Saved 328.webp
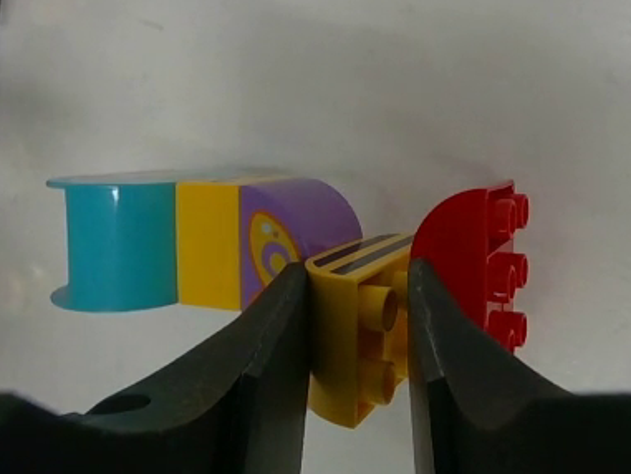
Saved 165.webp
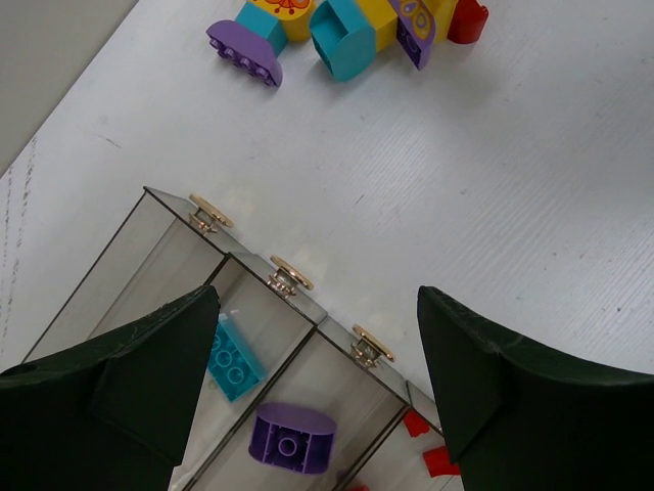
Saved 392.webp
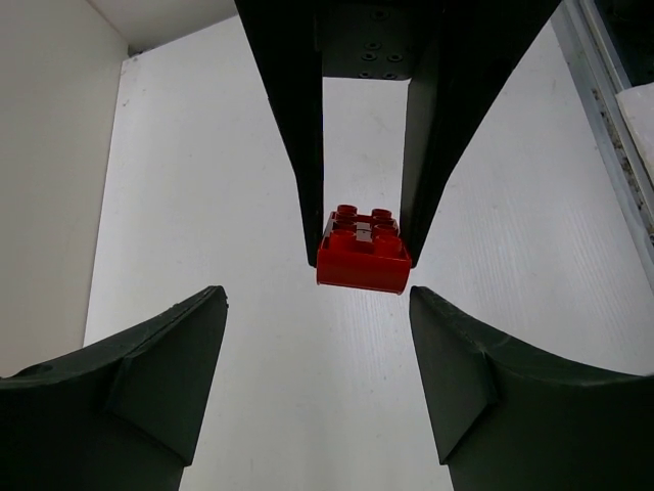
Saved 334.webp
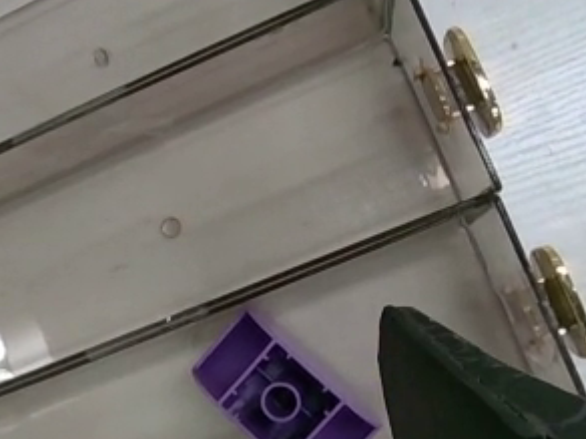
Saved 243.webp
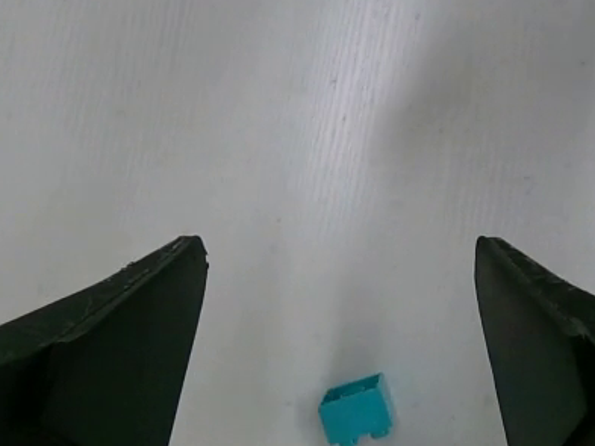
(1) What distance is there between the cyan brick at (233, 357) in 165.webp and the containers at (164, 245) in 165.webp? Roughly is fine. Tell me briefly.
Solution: Just about 117 millimetres.
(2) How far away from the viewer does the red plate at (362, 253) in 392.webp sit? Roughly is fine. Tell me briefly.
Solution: About 141 millimetres from the camera.
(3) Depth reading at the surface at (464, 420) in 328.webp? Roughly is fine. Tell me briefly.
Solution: About 63 millimetres.
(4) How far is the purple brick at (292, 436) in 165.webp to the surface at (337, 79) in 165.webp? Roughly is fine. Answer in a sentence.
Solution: They're about 282 millimetres apart.
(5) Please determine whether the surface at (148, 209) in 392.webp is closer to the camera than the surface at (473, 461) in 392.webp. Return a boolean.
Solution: false
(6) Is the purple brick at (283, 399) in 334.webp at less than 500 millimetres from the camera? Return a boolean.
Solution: true
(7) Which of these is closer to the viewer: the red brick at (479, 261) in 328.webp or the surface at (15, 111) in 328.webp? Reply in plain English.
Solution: The red brick at (479, 261) in 328.webp, by the look of it.
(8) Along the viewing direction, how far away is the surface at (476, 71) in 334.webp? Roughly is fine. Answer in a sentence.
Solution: The camera is 263 millimetres from the surface at (476, 71) in 334.webp.
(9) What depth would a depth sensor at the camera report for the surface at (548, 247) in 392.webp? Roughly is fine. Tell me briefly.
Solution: About 413 millimetres from the camera.
